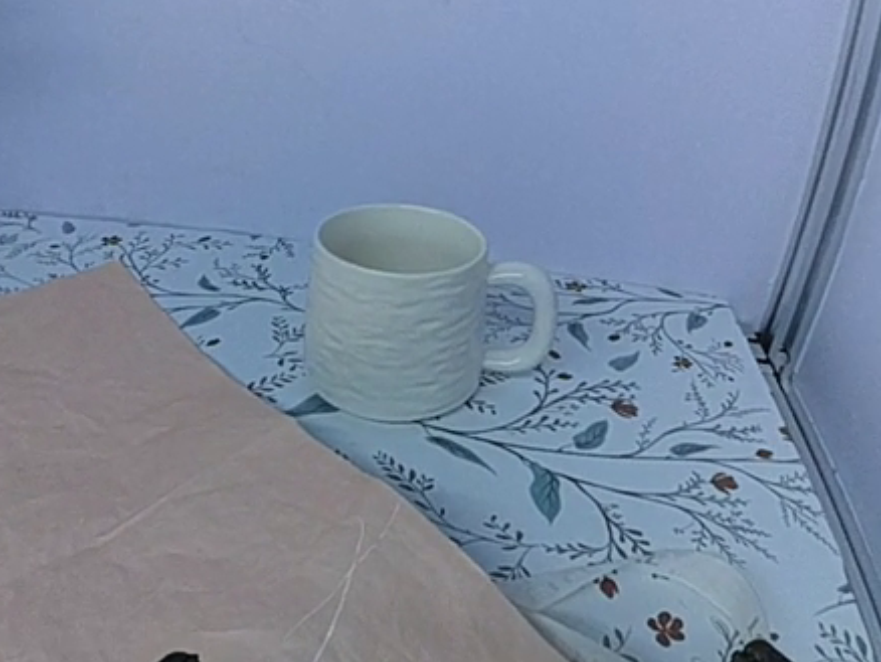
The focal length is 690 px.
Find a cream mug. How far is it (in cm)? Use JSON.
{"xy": [399, 335], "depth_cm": 32.4}
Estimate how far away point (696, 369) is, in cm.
42.6
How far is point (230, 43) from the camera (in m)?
0.45
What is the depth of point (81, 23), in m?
0.44
